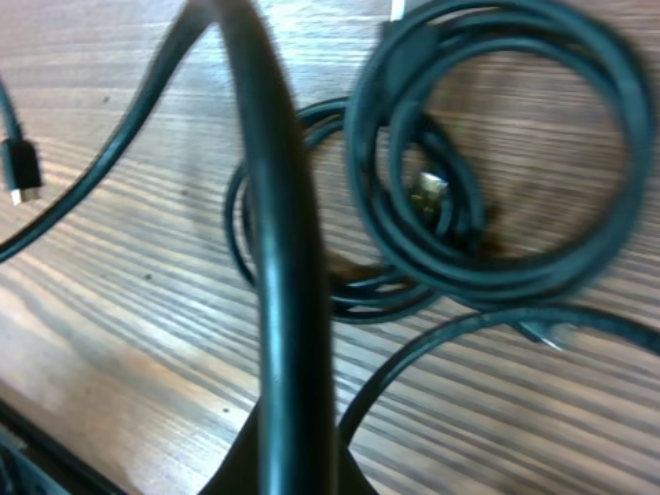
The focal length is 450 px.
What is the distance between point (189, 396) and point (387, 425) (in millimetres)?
122

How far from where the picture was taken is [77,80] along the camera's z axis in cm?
26.5

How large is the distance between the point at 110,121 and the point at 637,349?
0.909 feet

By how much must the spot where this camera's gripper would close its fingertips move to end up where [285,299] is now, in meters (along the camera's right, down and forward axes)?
(0.004, -0.029, -0.045)

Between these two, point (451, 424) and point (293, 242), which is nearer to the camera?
point (293, 242)

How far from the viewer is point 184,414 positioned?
0.26 metres

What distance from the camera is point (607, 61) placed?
0.439 feet

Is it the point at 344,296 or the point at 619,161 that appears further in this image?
the point at 344,296

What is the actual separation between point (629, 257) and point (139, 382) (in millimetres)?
266

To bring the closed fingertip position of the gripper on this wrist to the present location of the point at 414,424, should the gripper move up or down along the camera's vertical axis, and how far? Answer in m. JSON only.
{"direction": "down", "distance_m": 0.042}

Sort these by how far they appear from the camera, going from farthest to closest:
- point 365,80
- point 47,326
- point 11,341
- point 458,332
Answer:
point 11,341 > point 47,326 > point 458,332 > point 365,80

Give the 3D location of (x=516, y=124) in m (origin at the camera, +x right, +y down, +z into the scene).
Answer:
(0.065, -0.043, 0.163)

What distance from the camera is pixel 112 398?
0.961 ft

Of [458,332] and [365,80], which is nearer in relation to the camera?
[365,80]

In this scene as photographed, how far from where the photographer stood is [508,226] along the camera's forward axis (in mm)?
169

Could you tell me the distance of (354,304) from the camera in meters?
0.19

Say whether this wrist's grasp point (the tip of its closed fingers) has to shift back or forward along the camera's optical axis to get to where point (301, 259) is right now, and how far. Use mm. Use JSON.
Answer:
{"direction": "back", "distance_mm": 44}

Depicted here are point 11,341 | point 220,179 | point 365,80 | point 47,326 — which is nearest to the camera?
point 365,80

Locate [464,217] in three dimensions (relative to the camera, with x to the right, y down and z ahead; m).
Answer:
(0.048, -0.011, 0.166)

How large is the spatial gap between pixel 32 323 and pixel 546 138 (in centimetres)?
36.4

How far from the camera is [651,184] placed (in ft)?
0.49

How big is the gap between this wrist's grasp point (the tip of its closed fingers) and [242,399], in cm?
15.7

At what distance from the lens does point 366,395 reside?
200 mm

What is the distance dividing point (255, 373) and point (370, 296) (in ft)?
0.28

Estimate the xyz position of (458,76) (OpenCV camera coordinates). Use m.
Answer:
(0.047, -0.063, 0.169)

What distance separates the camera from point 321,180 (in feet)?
0.66

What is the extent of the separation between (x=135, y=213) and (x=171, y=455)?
153 millimetres
